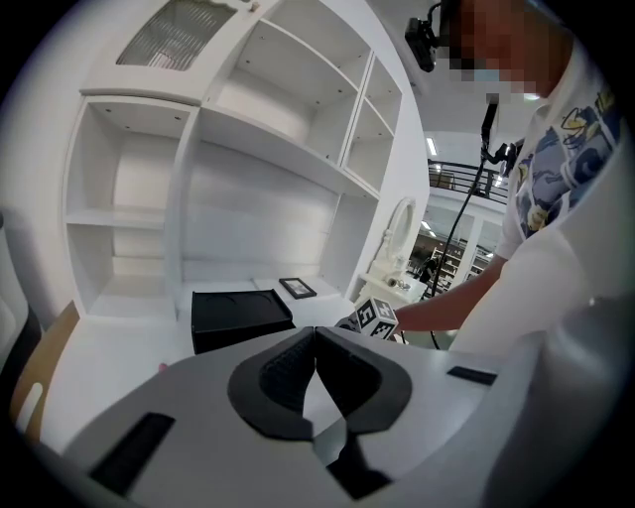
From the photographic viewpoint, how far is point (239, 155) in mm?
438

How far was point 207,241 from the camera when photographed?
1.579 feet

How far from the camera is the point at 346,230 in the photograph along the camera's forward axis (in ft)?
2.476

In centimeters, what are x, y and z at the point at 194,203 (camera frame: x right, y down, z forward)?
(-40.8, -17.5, 41.4)

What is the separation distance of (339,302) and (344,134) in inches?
26.34

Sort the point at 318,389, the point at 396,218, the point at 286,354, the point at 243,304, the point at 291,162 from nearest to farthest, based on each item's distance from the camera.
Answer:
the point at 286,354 → the point at 318,389 → the point at 243,304 → the point at 291,162 → the point at 396,218

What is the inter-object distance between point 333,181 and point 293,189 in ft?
0.589

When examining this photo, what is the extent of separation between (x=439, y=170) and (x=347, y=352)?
17.873 ft

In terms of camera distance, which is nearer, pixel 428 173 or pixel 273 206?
pixel 273 206

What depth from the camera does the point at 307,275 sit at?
83.9 centimetres

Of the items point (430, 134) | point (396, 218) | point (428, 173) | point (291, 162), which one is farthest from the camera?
point (430, 134)

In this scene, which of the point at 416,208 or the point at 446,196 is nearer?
the point at 416,208

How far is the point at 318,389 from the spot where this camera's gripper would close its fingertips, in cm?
28.8

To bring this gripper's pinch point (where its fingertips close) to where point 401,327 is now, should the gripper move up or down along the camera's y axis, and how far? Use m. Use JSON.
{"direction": "down", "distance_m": 0.121}

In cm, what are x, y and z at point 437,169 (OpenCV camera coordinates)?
(356.8, -252.9, 331.3)

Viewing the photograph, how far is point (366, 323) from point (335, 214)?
632 millimetres

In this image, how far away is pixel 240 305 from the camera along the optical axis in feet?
1.205

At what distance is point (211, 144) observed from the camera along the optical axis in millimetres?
368

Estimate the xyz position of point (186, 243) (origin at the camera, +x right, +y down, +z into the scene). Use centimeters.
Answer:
(-45.8, -4.1, 43.4)

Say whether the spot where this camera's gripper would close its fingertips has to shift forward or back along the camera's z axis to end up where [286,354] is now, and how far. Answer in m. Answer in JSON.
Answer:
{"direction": "back", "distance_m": 0.038}

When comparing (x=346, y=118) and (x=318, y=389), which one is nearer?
(x=318, y=389)

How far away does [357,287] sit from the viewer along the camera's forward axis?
127.8 cm

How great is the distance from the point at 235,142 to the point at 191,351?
0.562m

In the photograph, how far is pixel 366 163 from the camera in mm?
654

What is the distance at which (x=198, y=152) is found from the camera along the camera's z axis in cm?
35.6

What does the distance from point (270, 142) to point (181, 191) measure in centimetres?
25.6

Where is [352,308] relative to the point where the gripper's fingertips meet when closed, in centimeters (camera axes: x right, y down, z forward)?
(16.5, 19.1, 54.9)
